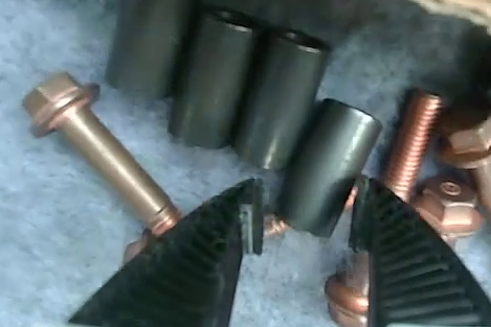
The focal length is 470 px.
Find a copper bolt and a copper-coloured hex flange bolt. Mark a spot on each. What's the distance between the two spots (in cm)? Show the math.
Copper bolt: pixel (424, 108), depth ≈ 12.7 cm
Copper-coloured hex flange bolt: pixel (59, 103), depth ≈ 12.1 cm
Difference across the image ≈ 9.5 cm
Depth difference = 12.7 - 12.1 = 0.6 cm
Distance = √(difference across the image² + depth difference²) = √(9.5² + 0.6²) = 9.5 cm
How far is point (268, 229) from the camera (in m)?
0.139
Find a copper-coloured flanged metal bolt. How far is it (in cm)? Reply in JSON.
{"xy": [445, 203], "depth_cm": 12.7}
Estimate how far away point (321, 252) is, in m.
0.149
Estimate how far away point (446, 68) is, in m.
0.130
